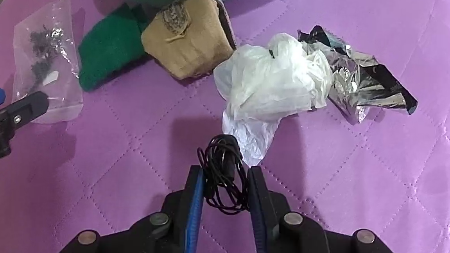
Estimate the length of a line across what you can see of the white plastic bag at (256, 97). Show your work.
Actual size ≈ 6.8 cm
Edge pixels: (222, 127), (307, 54)
Size in pixels = sqrt((307 - 222)^2 + (127 - 54)^2) = 112 px
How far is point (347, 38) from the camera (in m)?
0.18
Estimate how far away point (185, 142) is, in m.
0.17
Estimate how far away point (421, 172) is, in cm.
13.4
